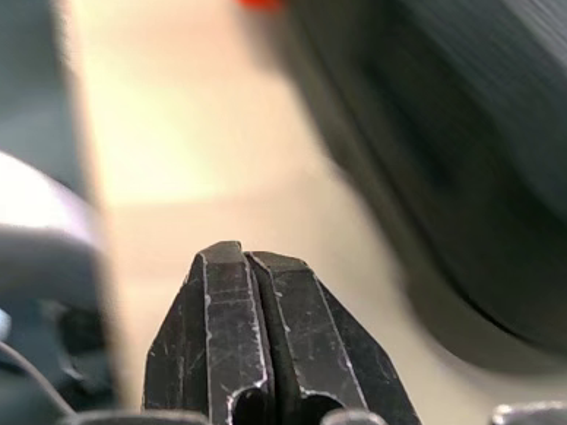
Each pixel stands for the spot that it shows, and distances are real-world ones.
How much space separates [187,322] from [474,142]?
0.223 ft

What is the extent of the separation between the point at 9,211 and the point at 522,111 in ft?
1.007

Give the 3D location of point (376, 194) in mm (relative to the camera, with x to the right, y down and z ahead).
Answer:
(23, -4, 150)

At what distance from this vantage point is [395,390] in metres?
0.065

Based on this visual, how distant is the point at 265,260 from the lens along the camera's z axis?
0.092 meters

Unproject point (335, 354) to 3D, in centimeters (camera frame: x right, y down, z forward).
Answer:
(0.6, 1.6, 6.8)

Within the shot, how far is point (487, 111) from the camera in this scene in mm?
113

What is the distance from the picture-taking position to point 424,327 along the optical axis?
13.5cm

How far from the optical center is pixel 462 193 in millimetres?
119

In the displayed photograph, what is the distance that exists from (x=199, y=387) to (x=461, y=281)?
0.079m

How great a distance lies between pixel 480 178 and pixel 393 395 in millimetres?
60

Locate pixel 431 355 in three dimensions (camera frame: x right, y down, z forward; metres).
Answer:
(0.032, 0.032, 0.131)

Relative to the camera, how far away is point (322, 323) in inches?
2.87

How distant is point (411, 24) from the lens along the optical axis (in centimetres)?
12.2

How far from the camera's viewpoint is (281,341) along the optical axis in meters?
0.069

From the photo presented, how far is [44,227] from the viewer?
35.5cm

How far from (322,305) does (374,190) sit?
78 millimetres

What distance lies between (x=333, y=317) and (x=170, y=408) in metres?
0.025
